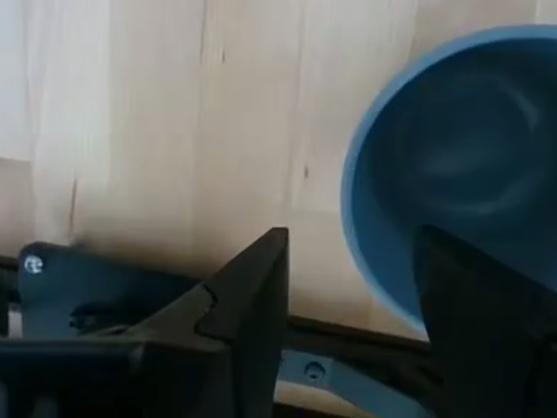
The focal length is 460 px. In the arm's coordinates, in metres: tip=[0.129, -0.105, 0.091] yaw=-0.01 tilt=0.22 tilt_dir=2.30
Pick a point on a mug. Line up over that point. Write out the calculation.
Mug: pixel (533, 145)
Going straight down, the gripper lands at: (356, 167)
Gap right in the picture ≈ 0.070 m
Gap up in the picture ≈ 0.014 m
Picture right, in the arm's axes = (cos(yaw), sin(yaw)) = (cos(-0.01), sin(-0.01)) = (1.000, -0.010)
Picture up, in the arm's axes = (-sin(yaw), cos(yaw)) = (0.010, 1.000)
Move = gap right * picture right + gap up * picture up = 0.070 * (1.000, -0.010) + 0.014 * (0.010, 1.000) = (0.070, 0.013) m
Target = tip + move = (0.129, -0.105) + (0.070, 0.013) = (0.199, -0.092) m
Length of the move = sqrt(0.070^2 + 0.013^2) = 0.071 m
Lined up before moving (within 0.02 m)? 0.071 >= 0.02, so no
